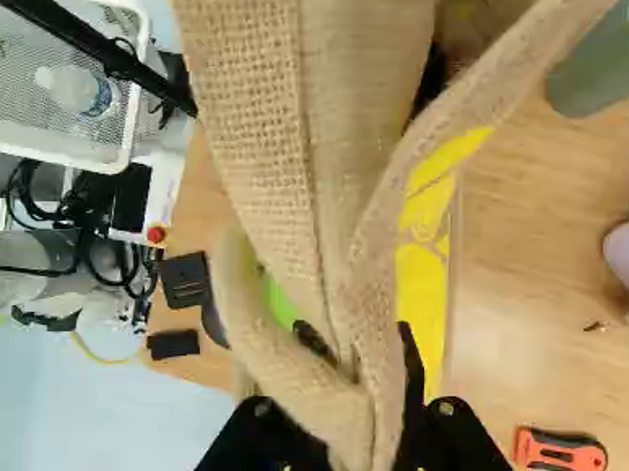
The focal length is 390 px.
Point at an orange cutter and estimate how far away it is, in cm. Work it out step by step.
Location: (581, 455)
Edges: (516, 444), (607, 462)
Size in the image = sqrt((607 - 516)**2 + (462 - 444)**2) = 93 px
True size ~ 10.9 cm
Depth = focal length * true size / size in the image = 390 * 10.9 / 93 = 45.7 cm
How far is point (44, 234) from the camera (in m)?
0.66
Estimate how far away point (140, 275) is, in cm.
80.6
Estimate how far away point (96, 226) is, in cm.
73.0
